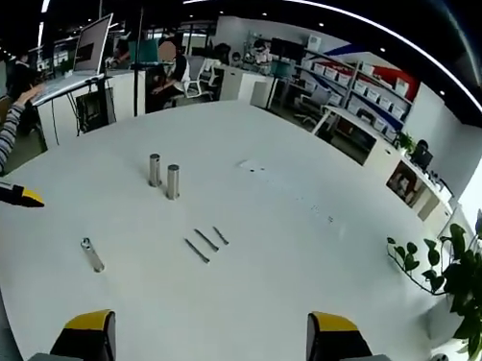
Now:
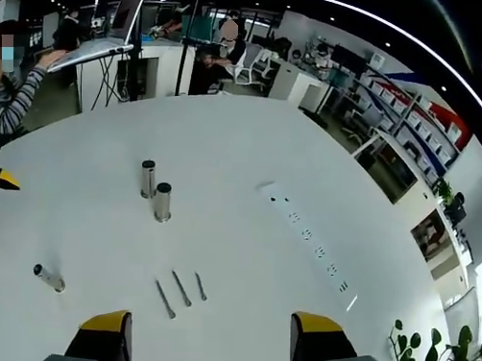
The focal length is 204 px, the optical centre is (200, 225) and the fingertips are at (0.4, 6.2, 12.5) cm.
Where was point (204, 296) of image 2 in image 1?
[226, 242]
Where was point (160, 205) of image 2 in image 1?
[172, 186]
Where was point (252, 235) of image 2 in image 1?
[246, 196]
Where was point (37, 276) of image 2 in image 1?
[86, 249]
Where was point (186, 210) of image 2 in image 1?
[191, 190]
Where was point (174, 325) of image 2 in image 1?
[207, 268]
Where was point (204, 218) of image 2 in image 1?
[205, 192]
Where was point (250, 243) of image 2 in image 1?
[246, 201]
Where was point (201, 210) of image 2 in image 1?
[201, 187]
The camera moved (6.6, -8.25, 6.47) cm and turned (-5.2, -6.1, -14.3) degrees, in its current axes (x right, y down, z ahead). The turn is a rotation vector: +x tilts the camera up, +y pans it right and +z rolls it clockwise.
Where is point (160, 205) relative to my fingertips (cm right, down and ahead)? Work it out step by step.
In image 1: (172, 186)
Lens distortion: small
Corrected for the turn = (172, 186) rotated by (5.2, 6.1, 14.3) degrees = (206, 164)
Parallax in x = 206 - 160 = 46 px
Pixels from centre = 206 - 200 = 6 px
Depth = (focal length × move right - pixels from centre × move ahead) / parallax = (204 × 6.6 - 6 × 6.47) / 46 = (1346.4 - 38.82) / 46 = 1307.58 / 46 = 28.4 cm
Right of the camera = (x - centre x) × depth / focal length = (160 - 200) × 28.4 / 204 = -5.6 cm
Down from the camera = (y - centre y) × depth / focal length = (205 - 225) × 28.4 / 204 = -2.8 cm
From the fingertips = (right, down, depth) - fingertips = (-5.6, -2.8, 28.4) - (0.4, 6.2, 12.5) = (-6.0, -9.0, 15.9) cm
Would closing now pinch that exact spot? no
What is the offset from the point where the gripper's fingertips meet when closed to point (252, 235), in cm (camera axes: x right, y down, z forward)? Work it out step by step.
In image 1: (246, 196)
Lens distortion: small
Corrected for the turn = (246, 196) rotated by (5.2, 6.1, 14.3) degrees = (279, 191)
Parallax in y = 191 - 235 = -44 px
Pixels from centre = 191 - 225 = -34 px
Depth = (focal length × move down - pixels from centre × move ahead) / parallax = (204 × (-8.25) - (-34) × 6.47) / (-44) = (-1683 - (-219.98)) / (-44) = -1463.02 / (-44) = 33.3 cm
Right of the camera = (x - centre x) × depth / focal length = (252 - 200) × 33.3 / 204 = 8.5 cm
Down from the camera = (y - centre y) × depth / focal length = (235 - 225) × 33.3 / 204 = 1.6 cm
From the fingertips = (right, down, depth) - fingertips = (8.5, 1.6, 33.3) - (0.4, 6.2, 12.5) = (8.1, -4.6, 20.8) cm
Would closing now pinch that exact spot? no
